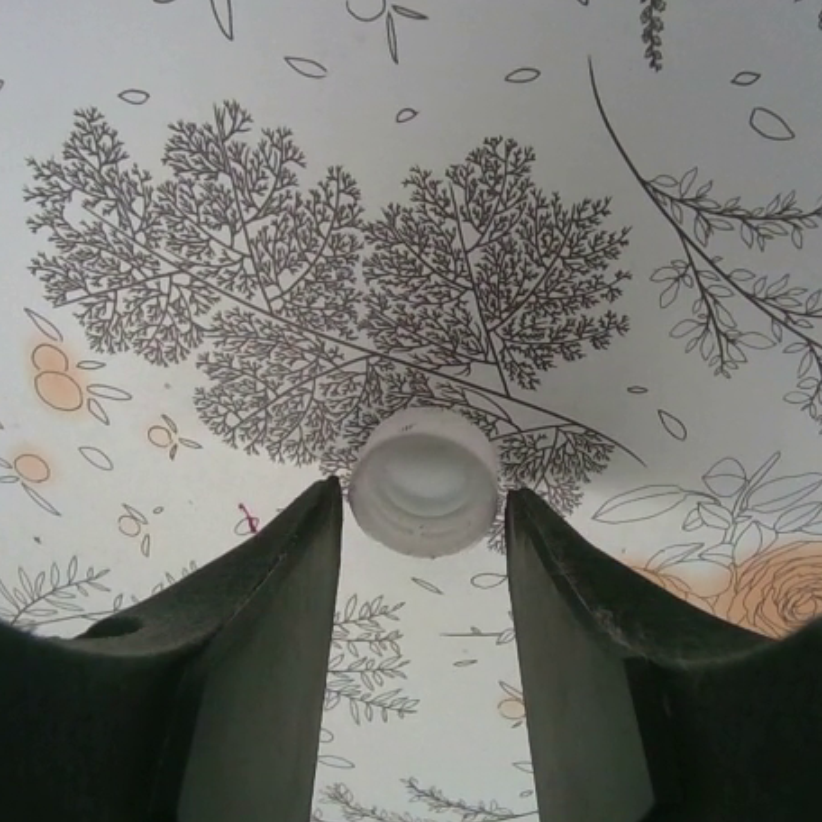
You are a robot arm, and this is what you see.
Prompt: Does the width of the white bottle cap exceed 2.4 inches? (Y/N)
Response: N

